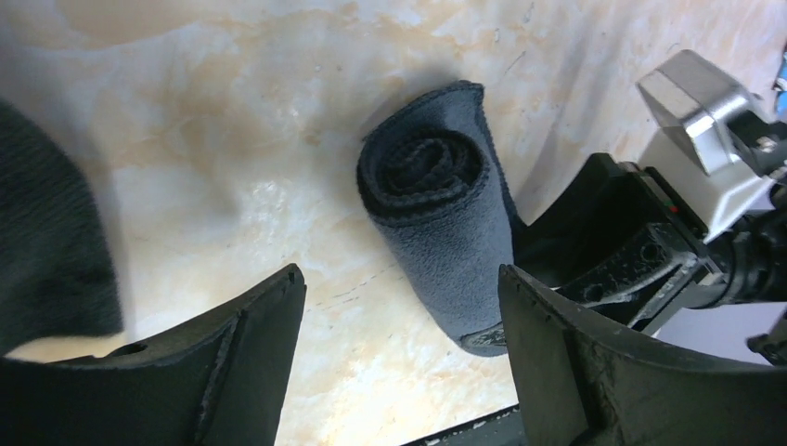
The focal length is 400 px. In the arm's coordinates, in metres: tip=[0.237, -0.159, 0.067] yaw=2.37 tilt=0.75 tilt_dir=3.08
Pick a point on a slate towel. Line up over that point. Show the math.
Slate towel: pixel (432, 190)
Going straight down, the gripper lands at: (330, 223)
Gap right in the picture ≈ 0.032 m
Gap up in the picture ≈ 0.021 m
Picture right, in the arm's axes = (cos(yaw), sin(yaw)) = (cos(2.37), sin(2.37)) = (-0.717, 0.697)
Picture up, in the arm's axes = (-sin(yaw), cos(yaw)) = (-0.697, -0.717)
Move = gap right × picture right + gap up × picture up = 0.032 × (-0.717, 0.697) + 0.021 × (-0.697, -0.717) = (-0.038, 0.007) m
New position = tip + move = (0.237, -0.159) + (-0.038, 0.007) = (0.199, -0.152) m
Length of the move = √((-0.038)² + 0.007²) = 0.039 m
Lined up already (within 0.02 m)? 0.039 ≥ 0.02, so no
